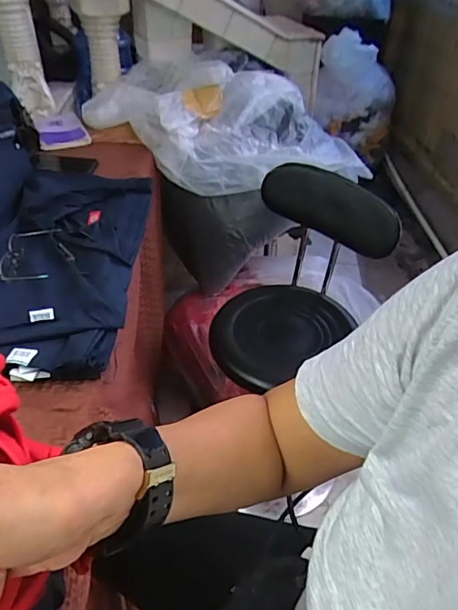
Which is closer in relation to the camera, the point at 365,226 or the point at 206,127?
the point at 365,226

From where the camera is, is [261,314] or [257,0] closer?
[261,314]

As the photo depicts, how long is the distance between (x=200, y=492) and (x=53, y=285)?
54.5 cm

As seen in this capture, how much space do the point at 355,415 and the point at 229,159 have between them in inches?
38.97

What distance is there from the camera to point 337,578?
30.9cm

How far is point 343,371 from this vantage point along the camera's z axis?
323mm

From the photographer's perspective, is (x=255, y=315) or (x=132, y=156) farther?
(x=132, y=156)

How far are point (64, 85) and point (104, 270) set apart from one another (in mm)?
1854

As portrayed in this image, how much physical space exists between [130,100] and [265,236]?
1.792ft

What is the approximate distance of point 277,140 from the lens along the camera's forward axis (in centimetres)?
130.3

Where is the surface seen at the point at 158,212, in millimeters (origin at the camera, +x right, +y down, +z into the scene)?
(-169, -220, 1145)

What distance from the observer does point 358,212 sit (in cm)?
106.0

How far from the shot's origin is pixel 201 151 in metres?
1.24

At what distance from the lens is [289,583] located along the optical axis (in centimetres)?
48.3

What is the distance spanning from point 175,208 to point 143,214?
1.320 ft

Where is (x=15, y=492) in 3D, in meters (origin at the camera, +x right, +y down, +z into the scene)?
(-0.086, 0.076, 0.194)

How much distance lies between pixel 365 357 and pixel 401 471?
0.234ft

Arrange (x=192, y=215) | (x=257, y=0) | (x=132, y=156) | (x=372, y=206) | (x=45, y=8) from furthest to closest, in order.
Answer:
(x=257, y=0)
(x=45, y=8)
(x=192, y=215)
(x=132, y=156)
(x=372, y=206)

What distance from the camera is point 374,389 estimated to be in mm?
300

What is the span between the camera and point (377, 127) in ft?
7.64

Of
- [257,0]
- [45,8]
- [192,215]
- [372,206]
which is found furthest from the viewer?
[257,0]

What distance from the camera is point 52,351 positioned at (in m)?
0.67

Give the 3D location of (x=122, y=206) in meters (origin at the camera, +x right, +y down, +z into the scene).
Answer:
(-0.216, -0.201, 0.977)
